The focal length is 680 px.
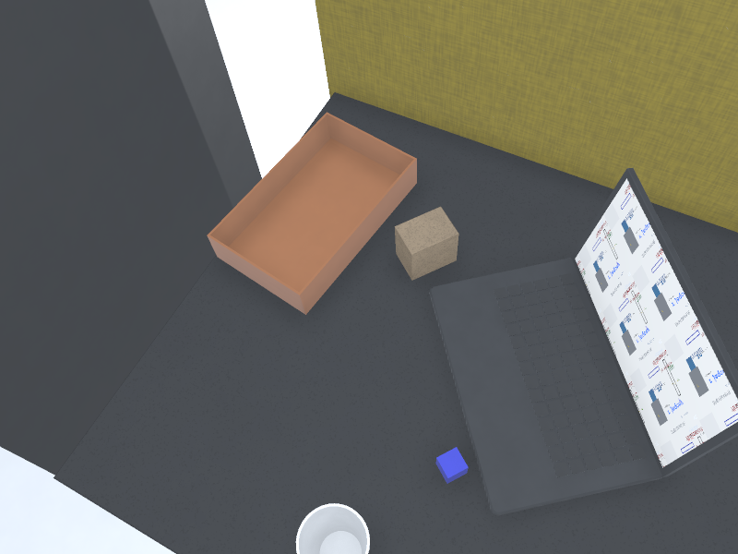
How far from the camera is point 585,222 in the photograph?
0.999 meters

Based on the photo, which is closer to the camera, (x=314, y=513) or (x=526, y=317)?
(x=314, y=513)

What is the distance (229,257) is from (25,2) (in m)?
0.410

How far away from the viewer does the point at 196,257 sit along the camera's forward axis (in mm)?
1450

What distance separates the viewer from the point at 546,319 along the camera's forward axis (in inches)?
35.92

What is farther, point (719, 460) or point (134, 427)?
point (134, 427)

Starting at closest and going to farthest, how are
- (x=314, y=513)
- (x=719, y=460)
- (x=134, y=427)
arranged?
(x=314, y=513), (x=719, y=460), (x=134, y=427)

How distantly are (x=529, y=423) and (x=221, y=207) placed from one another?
87.4 cm

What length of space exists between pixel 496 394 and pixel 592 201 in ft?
1.146

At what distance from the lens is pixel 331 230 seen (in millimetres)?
1017

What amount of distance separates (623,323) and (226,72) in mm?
863

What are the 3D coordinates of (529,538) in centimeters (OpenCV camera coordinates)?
(18.8, 30.5, 78.8)

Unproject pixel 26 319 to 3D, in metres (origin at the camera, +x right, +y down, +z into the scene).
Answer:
(-0.539, 0.067, 1.064)

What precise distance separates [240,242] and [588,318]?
511 mm

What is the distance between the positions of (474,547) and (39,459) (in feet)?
2.779

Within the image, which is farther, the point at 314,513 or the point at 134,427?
the point at 134,427

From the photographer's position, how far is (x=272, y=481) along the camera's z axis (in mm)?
840

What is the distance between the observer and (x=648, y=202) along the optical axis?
77.0cm

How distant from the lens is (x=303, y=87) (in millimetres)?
2193

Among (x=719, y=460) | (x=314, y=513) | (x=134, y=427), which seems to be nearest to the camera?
(x=314, y=513)

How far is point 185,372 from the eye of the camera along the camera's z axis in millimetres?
920

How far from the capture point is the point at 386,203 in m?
0.995

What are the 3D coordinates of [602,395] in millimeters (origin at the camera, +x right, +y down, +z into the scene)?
(295, 150, 854)
